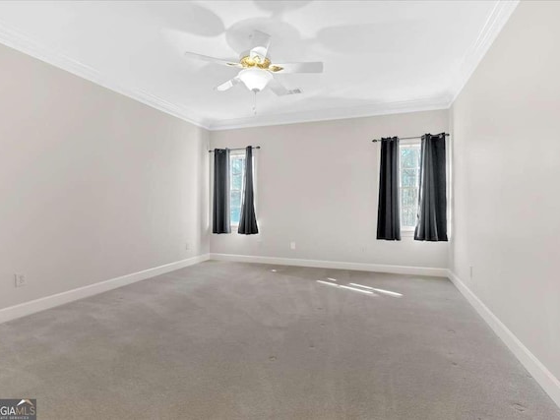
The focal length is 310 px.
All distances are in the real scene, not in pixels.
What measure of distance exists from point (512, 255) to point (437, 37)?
2143 mm

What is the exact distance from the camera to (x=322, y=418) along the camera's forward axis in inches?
63.2

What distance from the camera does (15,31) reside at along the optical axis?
295 centimetres

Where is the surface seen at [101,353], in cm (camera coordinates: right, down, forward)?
(-133, 108, 236)

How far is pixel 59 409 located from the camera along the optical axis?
5.60 ft

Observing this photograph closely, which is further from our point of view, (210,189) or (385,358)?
(210,189)

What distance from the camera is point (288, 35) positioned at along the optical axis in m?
2.97

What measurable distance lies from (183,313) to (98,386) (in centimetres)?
130

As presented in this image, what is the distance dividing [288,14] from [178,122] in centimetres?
334

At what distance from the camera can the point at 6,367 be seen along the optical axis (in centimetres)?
217

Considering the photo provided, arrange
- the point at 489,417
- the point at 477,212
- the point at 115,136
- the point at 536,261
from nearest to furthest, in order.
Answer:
1. the point at 489,417
2. the point at 536,261
3. the point at 477,212
4. the point at 115,136

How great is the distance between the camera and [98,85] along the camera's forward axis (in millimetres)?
3959

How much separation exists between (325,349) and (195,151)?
456cm

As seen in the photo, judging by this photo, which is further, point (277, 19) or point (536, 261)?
point (277, 19)

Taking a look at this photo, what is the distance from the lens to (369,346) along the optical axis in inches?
95.7

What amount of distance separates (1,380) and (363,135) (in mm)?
5082

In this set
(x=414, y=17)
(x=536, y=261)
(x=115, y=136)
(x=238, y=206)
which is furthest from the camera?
(x=238, y=206)

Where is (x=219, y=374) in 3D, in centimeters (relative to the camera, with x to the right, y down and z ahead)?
(-39, 108, 205)

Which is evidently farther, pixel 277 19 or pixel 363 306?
pixel 363 306

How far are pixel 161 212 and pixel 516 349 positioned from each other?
15.5ft

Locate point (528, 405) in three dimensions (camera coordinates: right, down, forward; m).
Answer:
(1.40, 1.10, 1.70)

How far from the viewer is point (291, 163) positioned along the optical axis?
5.68m

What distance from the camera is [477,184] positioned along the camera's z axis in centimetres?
323
